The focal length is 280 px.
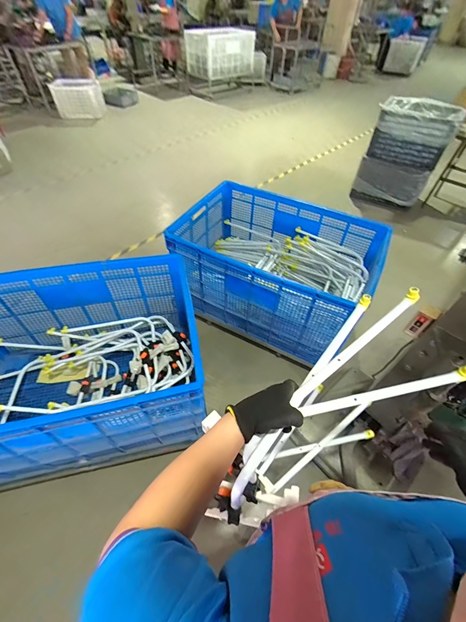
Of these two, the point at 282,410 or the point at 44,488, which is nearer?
the point at 282,410

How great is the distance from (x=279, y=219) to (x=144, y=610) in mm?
2023

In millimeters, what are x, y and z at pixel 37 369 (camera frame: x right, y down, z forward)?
(-1047, 313, 1496)

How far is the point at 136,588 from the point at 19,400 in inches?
61.29

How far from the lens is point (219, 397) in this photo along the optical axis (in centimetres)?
160.3

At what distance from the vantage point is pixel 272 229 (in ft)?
6.777

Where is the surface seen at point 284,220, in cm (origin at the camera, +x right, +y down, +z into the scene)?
(36.1, -64.2, 197.2)

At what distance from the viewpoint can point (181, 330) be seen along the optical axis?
1.706m

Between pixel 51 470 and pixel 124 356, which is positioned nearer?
pixel 51 470

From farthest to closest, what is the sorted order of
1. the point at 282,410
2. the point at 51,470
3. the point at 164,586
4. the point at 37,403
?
the point at 37,403
the point at 51,470
the point at 282,410
the point at 164,586

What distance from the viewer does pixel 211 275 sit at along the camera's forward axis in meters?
1.554

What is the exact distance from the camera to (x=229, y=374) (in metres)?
1.704

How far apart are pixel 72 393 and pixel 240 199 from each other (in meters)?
1.591

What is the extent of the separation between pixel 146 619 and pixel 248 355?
1.619m

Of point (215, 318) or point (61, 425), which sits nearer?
point (61, 425)

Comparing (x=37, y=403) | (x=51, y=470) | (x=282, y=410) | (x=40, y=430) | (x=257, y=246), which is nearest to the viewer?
(x=282, y=410)

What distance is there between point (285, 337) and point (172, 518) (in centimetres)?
142.2

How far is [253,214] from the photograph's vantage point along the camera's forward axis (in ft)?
6.699

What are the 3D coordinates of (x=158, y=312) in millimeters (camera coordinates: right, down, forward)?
(-433, 9, 1625)

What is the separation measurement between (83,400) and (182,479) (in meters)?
1.297

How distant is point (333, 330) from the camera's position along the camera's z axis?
1.414m

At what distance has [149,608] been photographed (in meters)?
0.195

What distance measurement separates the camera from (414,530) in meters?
0.221
